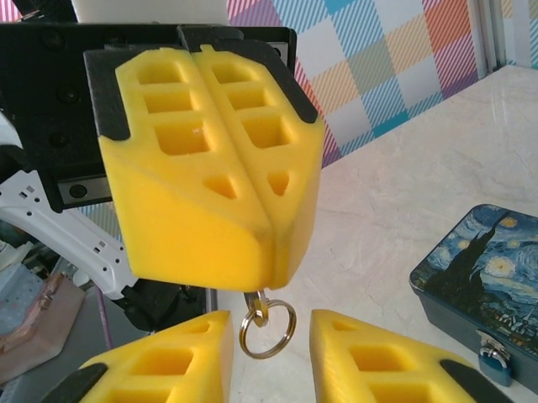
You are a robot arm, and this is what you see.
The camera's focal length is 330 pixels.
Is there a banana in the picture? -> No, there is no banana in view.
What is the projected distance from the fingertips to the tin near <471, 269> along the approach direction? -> 18.4 cm
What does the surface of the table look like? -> Pale, marble-like tabletop
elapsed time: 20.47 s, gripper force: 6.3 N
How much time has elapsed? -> 20.47 s
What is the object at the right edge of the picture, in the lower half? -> A tin box with a starry night painting
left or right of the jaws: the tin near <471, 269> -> right
